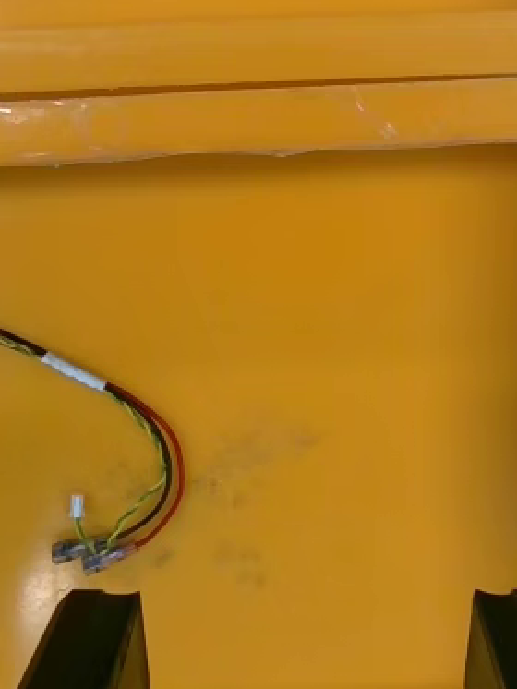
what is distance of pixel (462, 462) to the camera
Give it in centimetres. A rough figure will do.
Roughly 28 centimetres from the viewpoint.
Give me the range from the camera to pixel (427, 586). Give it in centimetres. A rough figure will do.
That's 30 centimetres.
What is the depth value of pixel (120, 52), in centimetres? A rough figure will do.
About 17 centimetres.
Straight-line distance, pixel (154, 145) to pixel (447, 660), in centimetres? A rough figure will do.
Somewhere around 25 centimetres.
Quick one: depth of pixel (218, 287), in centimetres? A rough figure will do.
26 centimetres or so.
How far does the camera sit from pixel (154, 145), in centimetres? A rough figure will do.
It's about 18 centimetres away.
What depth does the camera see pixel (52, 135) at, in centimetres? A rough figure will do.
It's roughly 18 centimetres from the lens.
